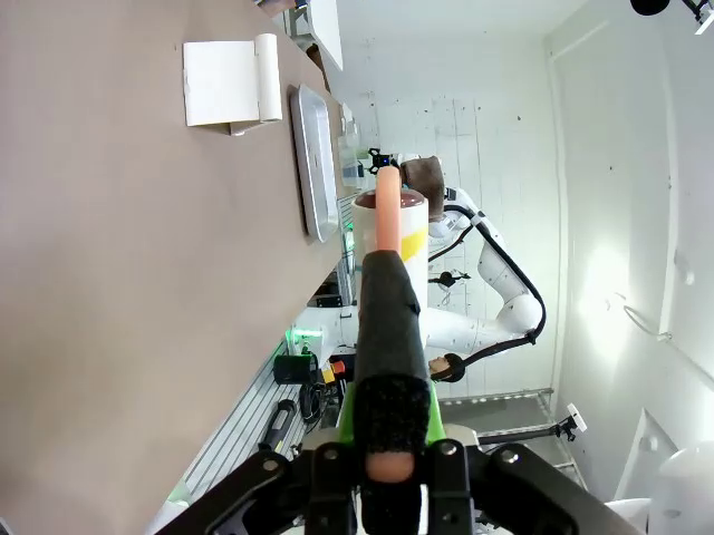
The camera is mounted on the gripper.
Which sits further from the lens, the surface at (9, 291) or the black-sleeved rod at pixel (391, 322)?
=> the surface at (9, 291)
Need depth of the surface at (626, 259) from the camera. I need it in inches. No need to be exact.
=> approximately 93 in
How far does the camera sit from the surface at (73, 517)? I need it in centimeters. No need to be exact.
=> approximately 19 cm
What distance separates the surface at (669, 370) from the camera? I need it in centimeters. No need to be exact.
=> approximately 183 cm
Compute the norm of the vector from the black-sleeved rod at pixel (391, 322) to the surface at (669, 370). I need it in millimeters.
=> approximately 2565 mm
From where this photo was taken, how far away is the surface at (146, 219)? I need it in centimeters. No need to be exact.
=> approximately 33 cm
